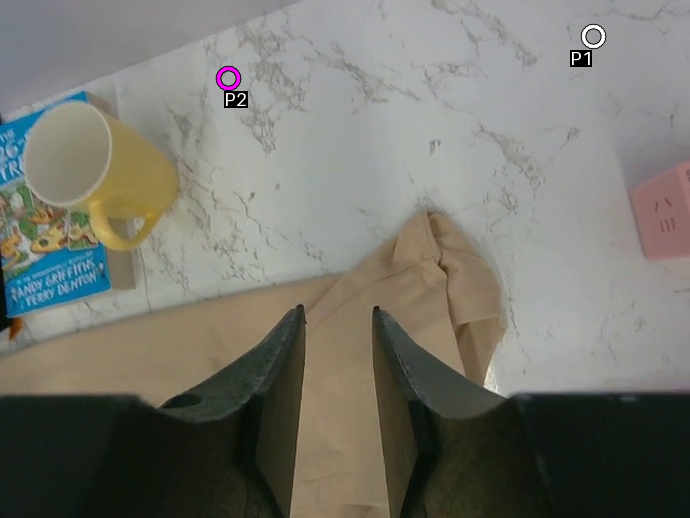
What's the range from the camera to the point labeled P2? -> 40.8 cm
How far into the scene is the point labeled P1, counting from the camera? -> 34.3 cm
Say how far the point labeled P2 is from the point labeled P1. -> 32.5 cm
